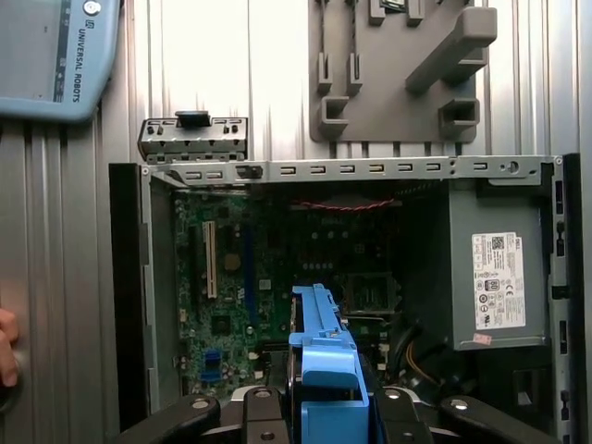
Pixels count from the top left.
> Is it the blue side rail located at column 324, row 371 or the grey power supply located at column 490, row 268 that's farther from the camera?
The grey power supply, it's more distant.
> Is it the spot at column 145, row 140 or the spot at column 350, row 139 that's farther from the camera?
The spot at column 350, row 139, it's more distant.
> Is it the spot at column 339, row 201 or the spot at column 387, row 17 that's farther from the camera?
The spot at column 387, row 17, it's more distant.
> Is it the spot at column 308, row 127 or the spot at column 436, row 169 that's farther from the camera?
The spot at column 308, row 127, it's more distant.
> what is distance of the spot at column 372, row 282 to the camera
The spot at column 372, row 282 sits about 16.7 inches away.
